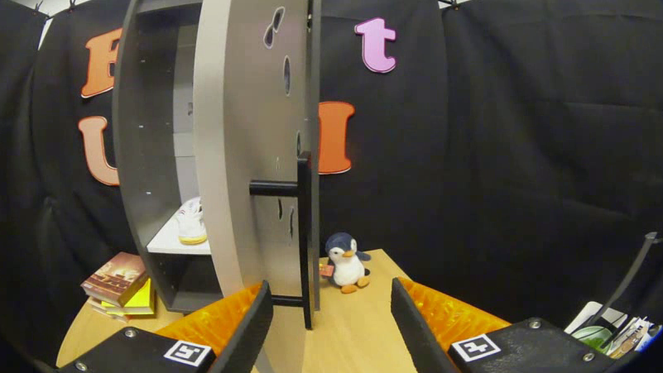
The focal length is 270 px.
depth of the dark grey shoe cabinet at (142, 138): 44.7 cm
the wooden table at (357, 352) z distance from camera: 52.2 cm
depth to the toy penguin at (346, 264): 79.5 cm
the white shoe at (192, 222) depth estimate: 46.8 cm
